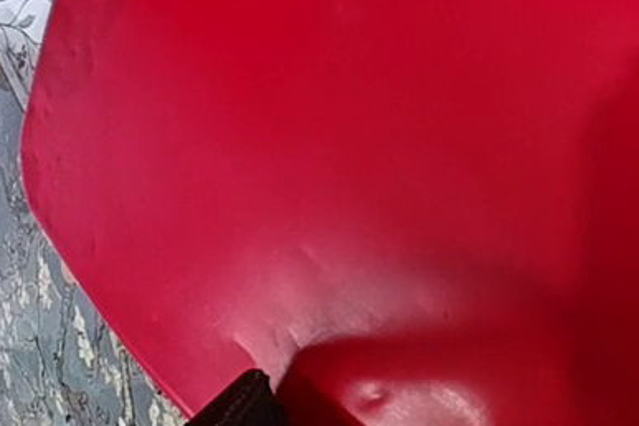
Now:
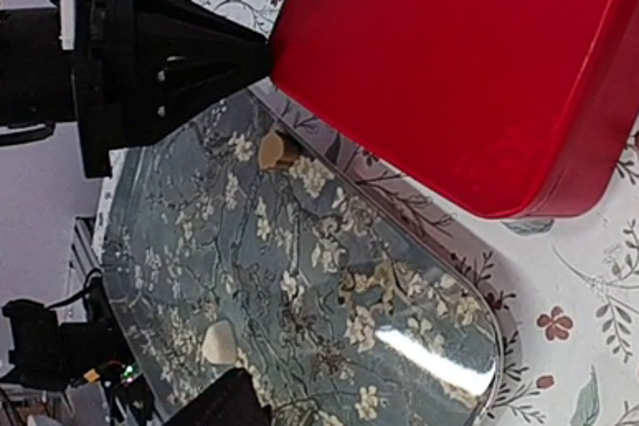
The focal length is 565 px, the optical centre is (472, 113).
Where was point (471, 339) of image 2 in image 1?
out of view
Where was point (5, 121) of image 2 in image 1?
moved
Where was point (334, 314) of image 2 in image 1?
out of view
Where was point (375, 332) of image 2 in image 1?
out of view
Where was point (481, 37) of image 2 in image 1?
[400, 288]
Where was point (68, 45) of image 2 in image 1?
out of view
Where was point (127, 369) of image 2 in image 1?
out of view
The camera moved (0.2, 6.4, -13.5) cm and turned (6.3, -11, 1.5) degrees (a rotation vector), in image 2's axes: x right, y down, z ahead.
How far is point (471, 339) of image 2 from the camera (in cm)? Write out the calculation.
Same point in image 1: out of view, so can't triangulate
Estimated depth ~ 26.4 cm
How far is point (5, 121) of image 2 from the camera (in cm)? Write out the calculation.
Same point in image 1: it moved, so can't triangulate
Estimated depth ~ 19.8 cm
